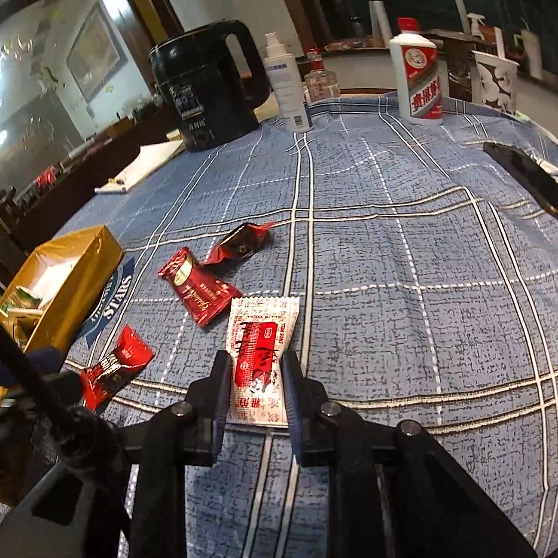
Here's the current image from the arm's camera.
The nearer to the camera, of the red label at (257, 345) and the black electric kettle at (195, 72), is the red label.
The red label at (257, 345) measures 1.7 centimeters across.
